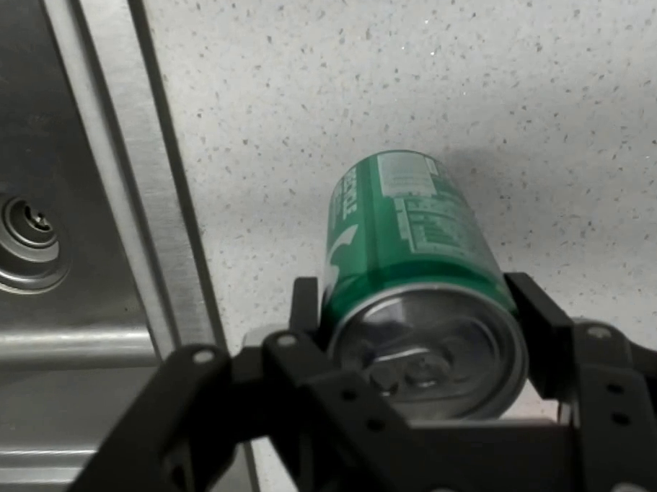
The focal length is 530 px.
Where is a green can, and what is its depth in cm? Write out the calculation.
Location: (420, 322)
Opposite edges: (321, 333), (494, 260)
Size in pixels = sqrt((494 - 321)**2 + (333 - 260)**2) = 188 px
True size ~ 5.3 cm
Distance from the camera = focal length * true size / size in pixels = 530 * 5.3 / 188 = 14.9 cm
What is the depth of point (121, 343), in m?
0.500
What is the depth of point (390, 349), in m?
0.140
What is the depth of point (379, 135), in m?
0.275
